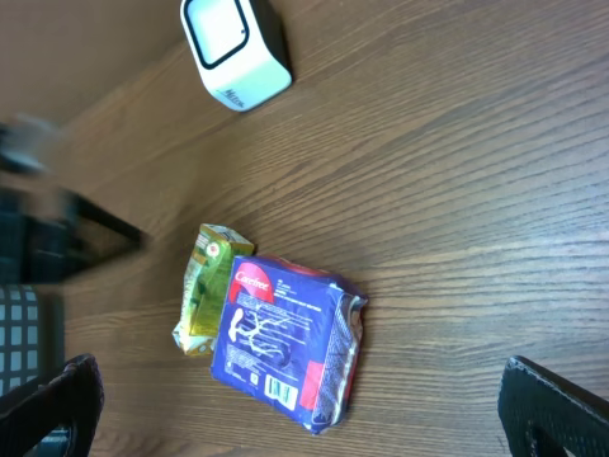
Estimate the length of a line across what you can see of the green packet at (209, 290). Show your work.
Real size: about 14.4 cm
Edges: (188, 354), (230, 229)
Size in the image = sqrt((230 - 188)^2 + (354 - 229)^2) = 132 px
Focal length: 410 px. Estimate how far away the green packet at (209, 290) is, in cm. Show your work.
Distance = focal length * real size / size in the image = 410 * 14.4 / 132 = 44.7 cm
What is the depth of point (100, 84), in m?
0.710
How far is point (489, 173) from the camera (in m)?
0.324
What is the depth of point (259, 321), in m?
0.356
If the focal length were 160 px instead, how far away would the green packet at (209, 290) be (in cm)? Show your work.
Distance = focal length * real size / size in the image = 160 * 14.4 / 132 = 17.5 cm
